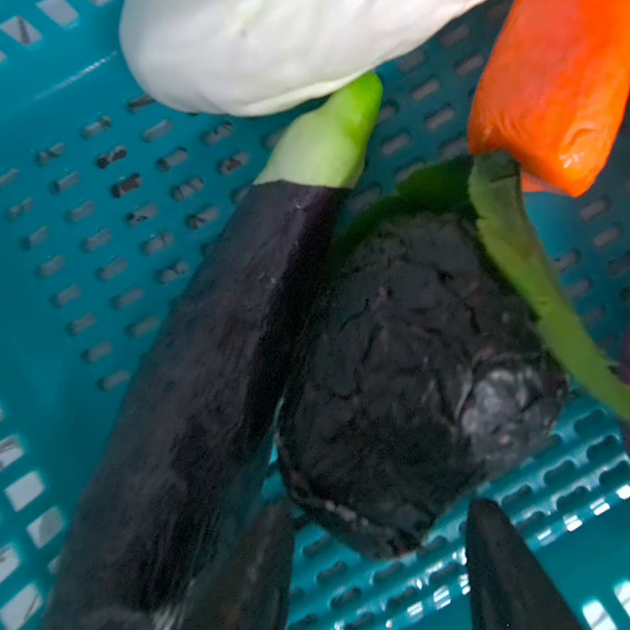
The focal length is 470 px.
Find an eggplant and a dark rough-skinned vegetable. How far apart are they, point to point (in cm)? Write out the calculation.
Eggplant: at (198, 365), depth: about 9.8 cm
Dark rough-skinned vegetable: at (401, 365), depth: about 9.1 cm
Difference across the image: about 4.2 cm
Depth difference = 9.8 - 9.1 = 0.7 cm
Total distance = sqrt(difference across the image^2 + depth difference^2) = sqrt(4.2^2 + 0.7^2) = 4.3 cm
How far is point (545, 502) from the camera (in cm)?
14.6
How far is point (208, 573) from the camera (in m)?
0.09
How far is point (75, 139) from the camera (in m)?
0.14
